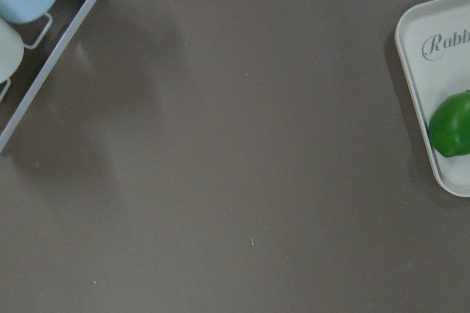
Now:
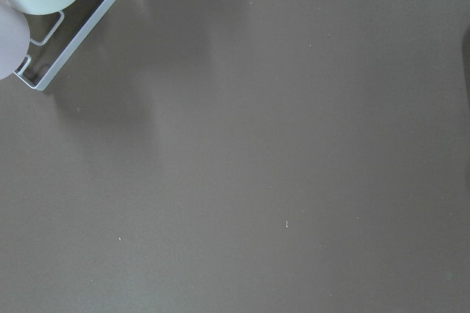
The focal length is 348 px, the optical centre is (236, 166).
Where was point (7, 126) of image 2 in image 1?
out of view
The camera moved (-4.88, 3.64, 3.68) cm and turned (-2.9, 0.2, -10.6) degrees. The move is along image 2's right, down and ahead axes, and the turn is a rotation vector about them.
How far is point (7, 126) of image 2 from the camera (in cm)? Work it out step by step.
Match in image 1: out of view, so can't triangulate
Depth ≈ 39.8 cm
